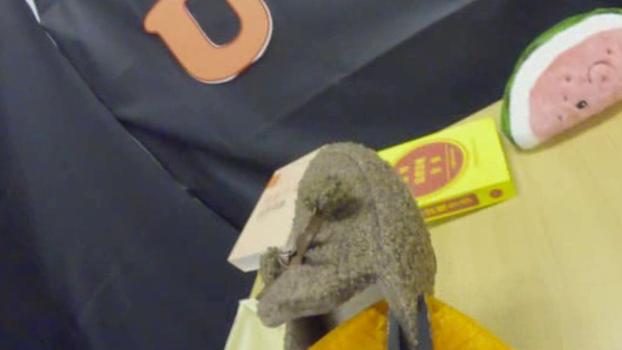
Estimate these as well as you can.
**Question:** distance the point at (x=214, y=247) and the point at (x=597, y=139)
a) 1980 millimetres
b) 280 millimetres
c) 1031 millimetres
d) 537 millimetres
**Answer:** c)

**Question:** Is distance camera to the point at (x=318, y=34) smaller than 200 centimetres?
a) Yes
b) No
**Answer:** a)

